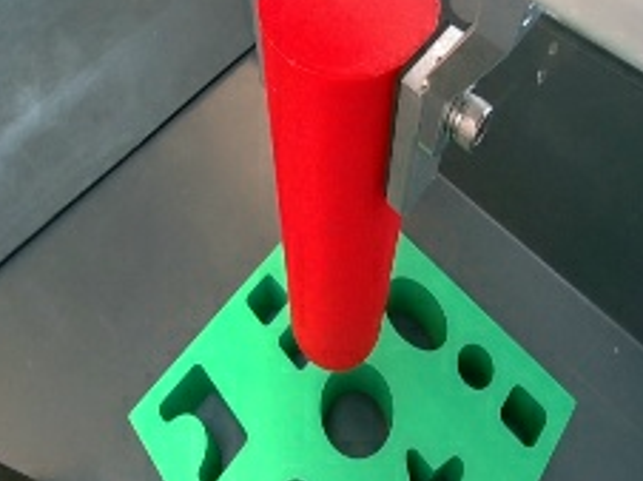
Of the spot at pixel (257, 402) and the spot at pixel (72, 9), the spot at pixel (257, 402) is lower.
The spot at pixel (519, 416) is 0.022 m above the table.
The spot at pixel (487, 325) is 0.050 m above the table.
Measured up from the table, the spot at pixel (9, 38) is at 0.101 m.
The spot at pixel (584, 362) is 0.000 m above the table.
